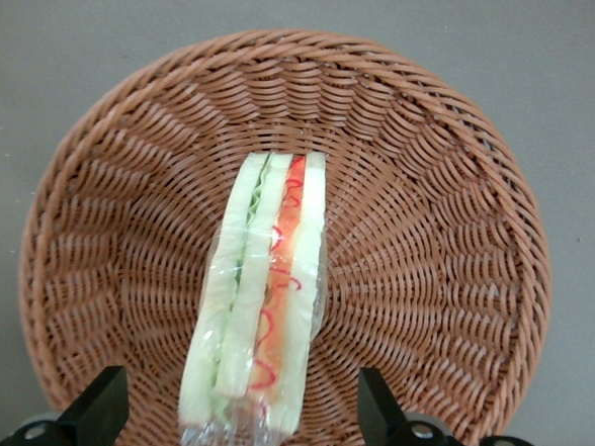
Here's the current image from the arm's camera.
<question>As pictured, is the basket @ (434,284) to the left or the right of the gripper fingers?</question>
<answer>right</answer>
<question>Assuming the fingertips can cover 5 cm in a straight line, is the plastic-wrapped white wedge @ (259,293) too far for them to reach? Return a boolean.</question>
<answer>false</answer>
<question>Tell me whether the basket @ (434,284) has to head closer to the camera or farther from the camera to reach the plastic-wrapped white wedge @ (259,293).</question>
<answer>closer</answer>
